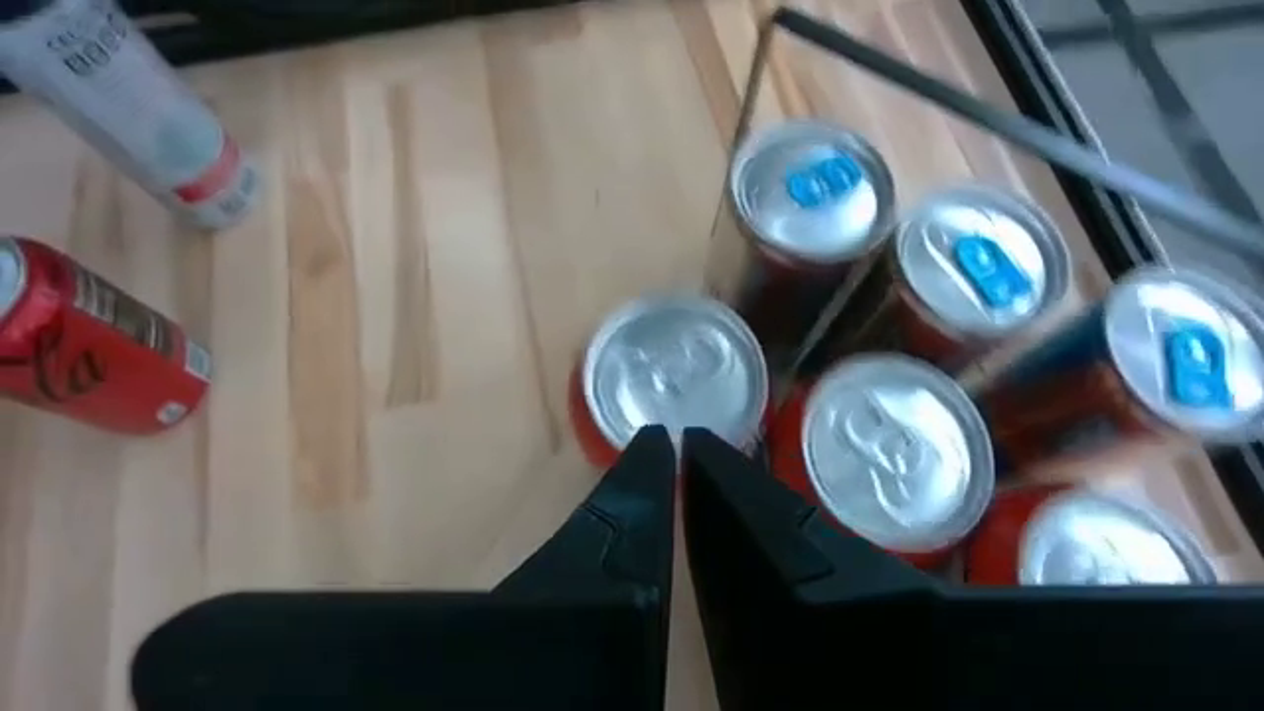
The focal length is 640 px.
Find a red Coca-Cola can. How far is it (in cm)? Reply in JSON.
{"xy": [103, 364], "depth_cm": 28.8}
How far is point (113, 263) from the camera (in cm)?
39.4
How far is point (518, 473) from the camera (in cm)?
34.6
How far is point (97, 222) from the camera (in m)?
0.40
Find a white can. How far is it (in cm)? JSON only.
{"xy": [81, 58], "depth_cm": 28.2}
